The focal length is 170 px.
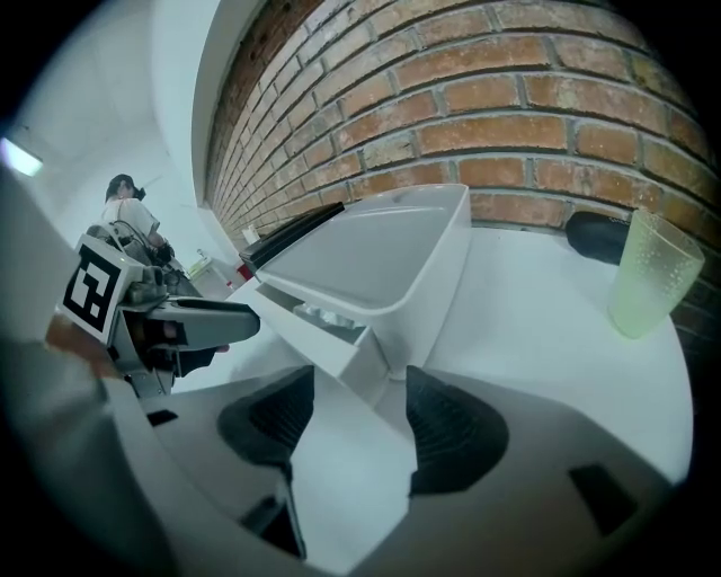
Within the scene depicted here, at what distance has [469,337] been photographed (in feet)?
0.43

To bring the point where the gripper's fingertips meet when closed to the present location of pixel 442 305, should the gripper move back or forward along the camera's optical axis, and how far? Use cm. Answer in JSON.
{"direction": "forward", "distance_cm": 2.5}

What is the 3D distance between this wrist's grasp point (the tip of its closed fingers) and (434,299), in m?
0.07

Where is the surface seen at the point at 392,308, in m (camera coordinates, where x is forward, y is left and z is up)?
(0.078, -0.015, -0.010)

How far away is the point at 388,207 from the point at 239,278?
107.37 inches

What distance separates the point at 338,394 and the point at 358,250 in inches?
4.89

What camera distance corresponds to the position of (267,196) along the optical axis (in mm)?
637

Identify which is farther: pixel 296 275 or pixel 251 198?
pixel 251 198

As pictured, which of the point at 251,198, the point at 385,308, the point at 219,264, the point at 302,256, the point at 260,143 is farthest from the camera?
the point at 219,264

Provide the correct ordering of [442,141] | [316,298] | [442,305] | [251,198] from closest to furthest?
1. [316,298]
2. [442,305]
3. [442,141]
4. [251,198]

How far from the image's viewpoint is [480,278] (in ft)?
0.57

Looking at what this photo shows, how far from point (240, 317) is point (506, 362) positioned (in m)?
0.23

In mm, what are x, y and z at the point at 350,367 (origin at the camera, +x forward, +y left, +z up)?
(76, 5, -39)

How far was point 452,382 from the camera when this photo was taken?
66 mm

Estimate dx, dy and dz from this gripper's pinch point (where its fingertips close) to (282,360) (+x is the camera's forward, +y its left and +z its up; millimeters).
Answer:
(73, 85, -34)

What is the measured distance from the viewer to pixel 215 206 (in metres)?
1.43

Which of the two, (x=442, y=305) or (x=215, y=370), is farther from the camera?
(x=215, y=370)

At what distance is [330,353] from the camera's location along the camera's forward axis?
0.259ft

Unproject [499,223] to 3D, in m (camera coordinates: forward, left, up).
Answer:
(0.233, -0.237, 0.106)

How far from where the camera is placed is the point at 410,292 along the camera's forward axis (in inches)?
3.25

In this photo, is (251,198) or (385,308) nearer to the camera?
(385,308)

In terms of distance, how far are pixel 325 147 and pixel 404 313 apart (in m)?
0.44

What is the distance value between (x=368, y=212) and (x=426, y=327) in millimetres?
168

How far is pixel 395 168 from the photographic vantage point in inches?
11.17

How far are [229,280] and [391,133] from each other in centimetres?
273.6

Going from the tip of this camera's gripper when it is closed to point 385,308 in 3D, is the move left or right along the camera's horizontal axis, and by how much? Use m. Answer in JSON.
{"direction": "right", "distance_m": 0.019}

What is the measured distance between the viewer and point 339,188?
398mm
